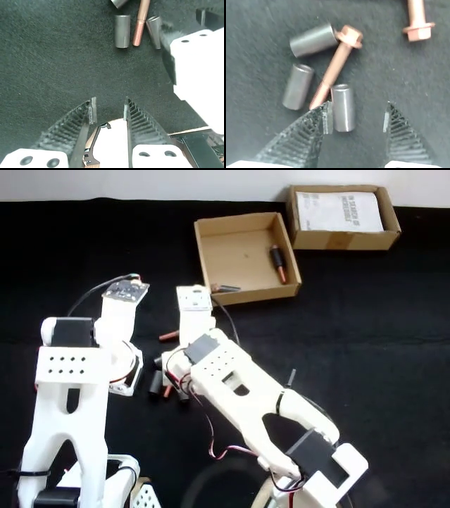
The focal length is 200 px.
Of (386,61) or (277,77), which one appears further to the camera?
(277,77)

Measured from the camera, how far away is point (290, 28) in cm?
18.1

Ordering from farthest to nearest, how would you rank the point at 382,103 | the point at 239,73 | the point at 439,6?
the point at 239,73
the point at 382,103
the point at 439,6

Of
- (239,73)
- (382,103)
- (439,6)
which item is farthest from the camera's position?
(239,73)

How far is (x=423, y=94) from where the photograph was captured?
0.16 meters

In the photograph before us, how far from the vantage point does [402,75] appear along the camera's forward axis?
165 millimetres

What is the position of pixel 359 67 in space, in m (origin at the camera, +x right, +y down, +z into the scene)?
(0.018, -0.014, 0.172)

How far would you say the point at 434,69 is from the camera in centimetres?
15.8

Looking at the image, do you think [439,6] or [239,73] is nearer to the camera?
[439,6]

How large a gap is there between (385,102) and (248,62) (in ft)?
0.46

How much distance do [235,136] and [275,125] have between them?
0.182 ft

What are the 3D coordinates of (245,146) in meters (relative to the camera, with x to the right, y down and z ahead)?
(-0.104, 0.070, 0.226)

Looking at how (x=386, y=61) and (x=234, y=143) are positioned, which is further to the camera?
(x=234, y=143)

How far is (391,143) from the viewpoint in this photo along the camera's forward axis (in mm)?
95

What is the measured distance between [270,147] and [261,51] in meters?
0.13

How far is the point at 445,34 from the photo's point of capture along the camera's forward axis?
0.492 ft

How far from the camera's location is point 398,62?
0.16 m

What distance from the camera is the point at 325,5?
168 millimetres

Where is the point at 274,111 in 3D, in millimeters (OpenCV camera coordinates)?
(-66, 28, 206)

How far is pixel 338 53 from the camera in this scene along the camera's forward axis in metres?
0.16

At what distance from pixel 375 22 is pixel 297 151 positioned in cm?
11.7

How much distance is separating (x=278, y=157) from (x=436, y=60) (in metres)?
0.13

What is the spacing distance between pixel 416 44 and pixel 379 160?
0.361 ft
